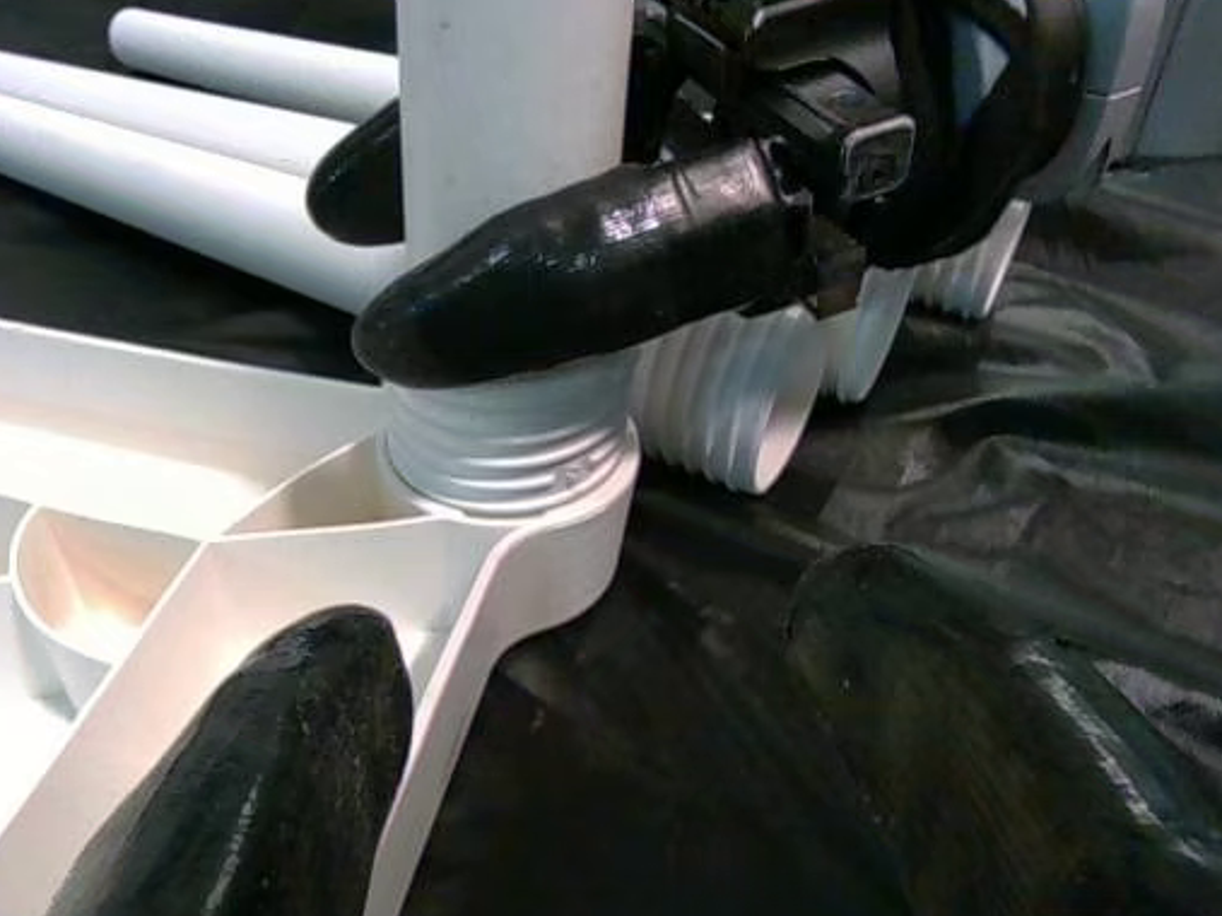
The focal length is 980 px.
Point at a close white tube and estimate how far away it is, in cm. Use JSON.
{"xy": [237, 213], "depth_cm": 25.7}
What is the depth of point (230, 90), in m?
0.365
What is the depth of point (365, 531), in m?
0.165
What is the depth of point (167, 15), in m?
0.375
